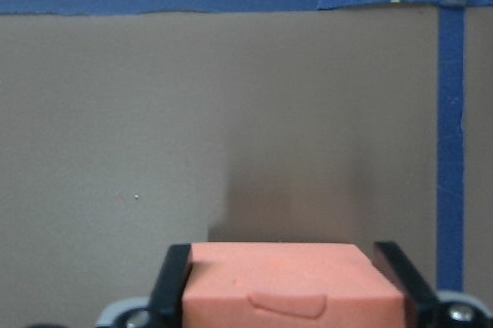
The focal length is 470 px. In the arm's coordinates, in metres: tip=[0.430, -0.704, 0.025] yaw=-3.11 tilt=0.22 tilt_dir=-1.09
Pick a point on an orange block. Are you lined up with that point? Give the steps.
Orange block: pixel (249, 290)
Where the gripper would land: (282, 266)
Error right in the picture: about -0.008 m
Error up in the picture: about 0.003 m
Picture right, in the arm's axes = (cos(yaw), sin(yaw)) = (cos(-3.11), sin(-3.11)) = (-1.000, -0.032)
Picture up, in the arm's axes = (-sin(yaw), cos(yaw)) = (0.032, -1.000)
Move = error right * picture right + error up * picture up = -0.008 * (-1.000, -0.032) + 0.003 * (0.032, -1.000) = (0.008, -0.003) m
Target = tip + move = (0.430, -0.704) + (0.008, -0.003) = (0.438, -0.707) m
Length of the move = sqrt(0.008^2 + (-0.003)^2) = 0.009 m
Lined up (within 0.02 m)? 0.009 < 0.02, so yes
